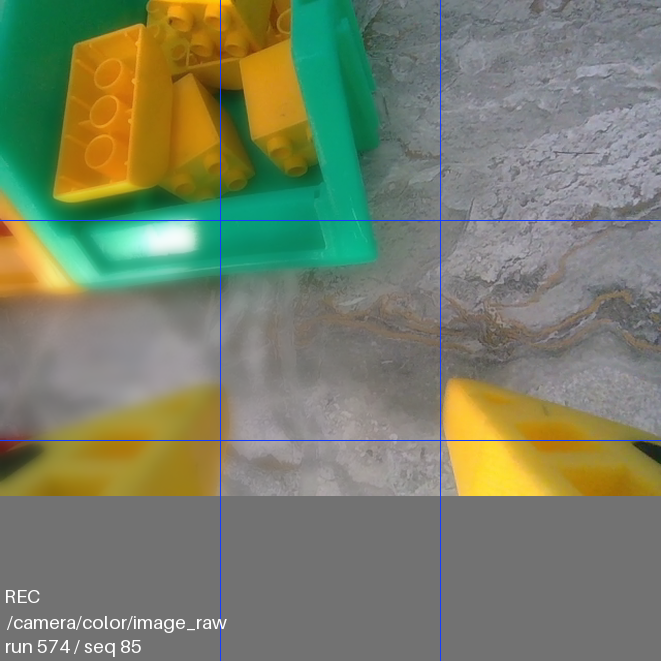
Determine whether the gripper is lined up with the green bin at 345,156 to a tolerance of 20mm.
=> No.
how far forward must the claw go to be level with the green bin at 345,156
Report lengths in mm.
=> Approximately 40mm.
